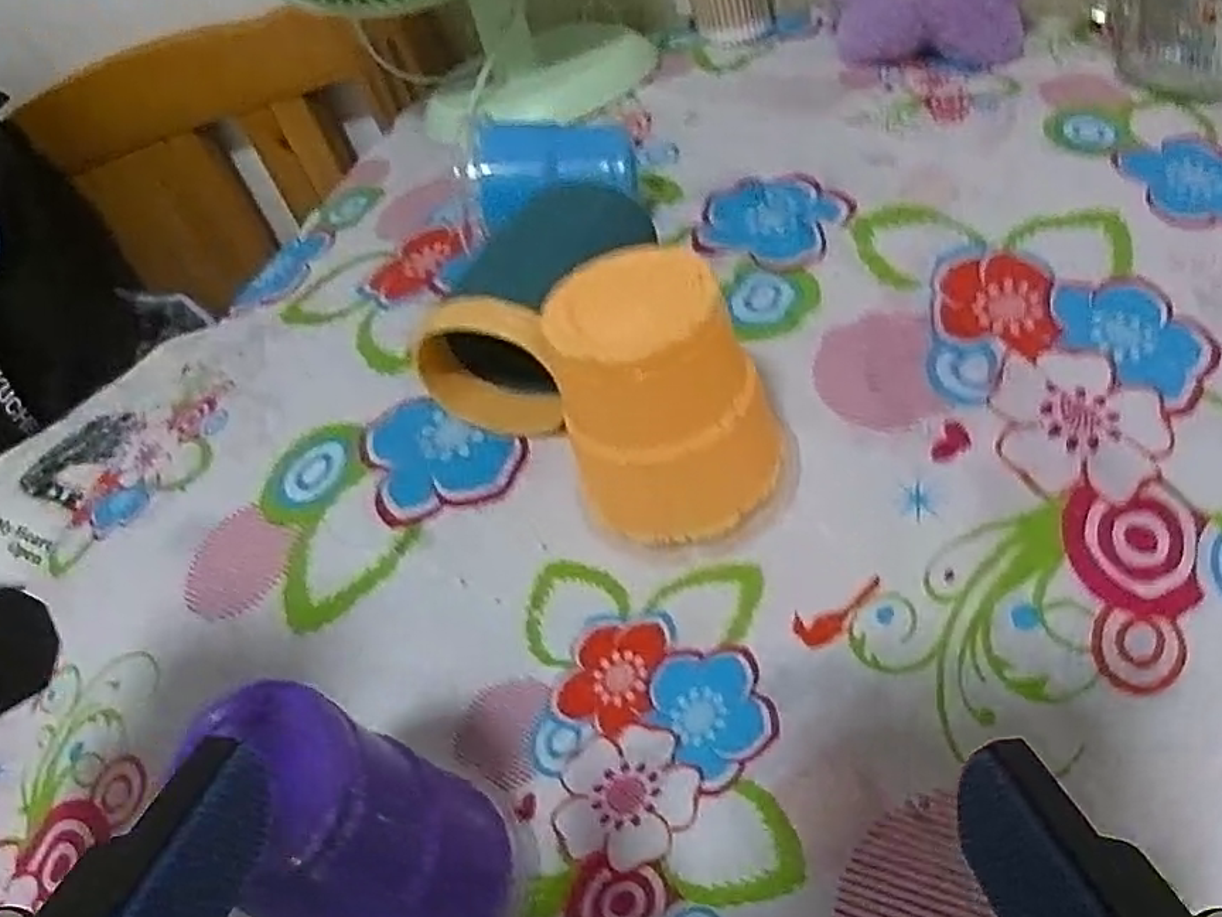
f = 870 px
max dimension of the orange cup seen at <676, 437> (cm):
9
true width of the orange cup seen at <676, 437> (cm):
6
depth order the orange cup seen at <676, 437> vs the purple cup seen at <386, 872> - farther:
orange cup
